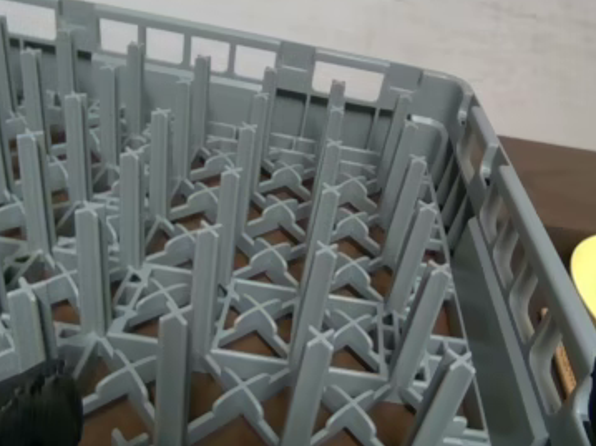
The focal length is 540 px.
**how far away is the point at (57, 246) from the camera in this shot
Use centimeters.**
~33.5 centimeters.

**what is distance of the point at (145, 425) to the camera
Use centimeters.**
~26.0 centimeters.

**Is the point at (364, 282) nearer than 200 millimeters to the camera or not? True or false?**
False.

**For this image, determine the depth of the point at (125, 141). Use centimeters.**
~45.0 centimeters.

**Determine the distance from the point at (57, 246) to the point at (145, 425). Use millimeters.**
~133 millimeters.

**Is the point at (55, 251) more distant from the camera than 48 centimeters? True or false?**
False.

